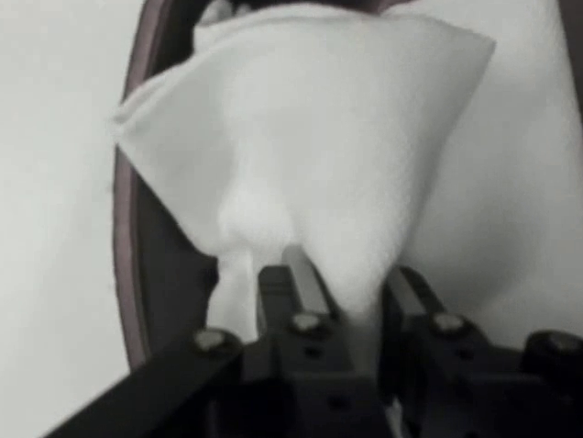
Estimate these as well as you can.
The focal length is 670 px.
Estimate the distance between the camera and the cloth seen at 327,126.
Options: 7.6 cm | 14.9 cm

14.9 cm

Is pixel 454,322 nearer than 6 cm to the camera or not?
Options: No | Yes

No

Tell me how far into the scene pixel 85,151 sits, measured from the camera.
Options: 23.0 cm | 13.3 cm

23.0 cm

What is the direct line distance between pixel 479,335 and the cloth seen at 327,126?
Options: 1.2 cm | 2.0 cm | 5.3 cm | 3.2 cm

5.3 cm

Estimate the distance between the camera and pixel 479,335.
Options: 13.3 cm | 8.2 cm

13.3 cm

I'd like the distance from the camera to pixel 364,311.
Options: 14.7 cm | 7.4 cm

14.7 cm

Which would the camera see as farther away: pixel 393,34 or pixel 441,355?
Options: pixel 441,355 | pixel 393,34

pixel 393,34

